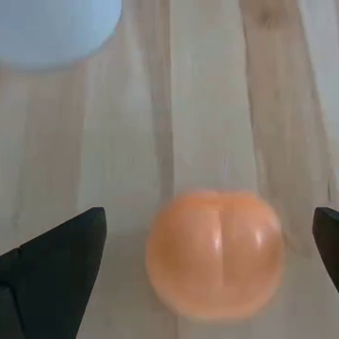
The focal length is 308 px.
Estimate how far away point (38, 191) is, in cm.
14.3
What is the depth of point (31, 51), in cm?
15.4
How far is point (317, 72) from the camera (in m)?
0.18
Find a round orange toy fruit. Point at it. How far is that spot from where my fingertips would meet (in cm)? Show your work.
Where the fingertips would meet: pixel (220, 223), depth ≈ 10.9 cm
Round orange toy fruit: pixel (214, 250), depth ≈ 10.4 cm
Ahead = object depth − fingertip depth = 10.4 − 10.9 = -0.5 cm
Right of the fingertips ≈ -0.3 cm
Down from the fingertips ≈ 0.8 cm
Straight-line distance = √(ahead² + right² + down²) = √((-0.5)² + (-0.3)² + 0.8²) = 1.0 cm
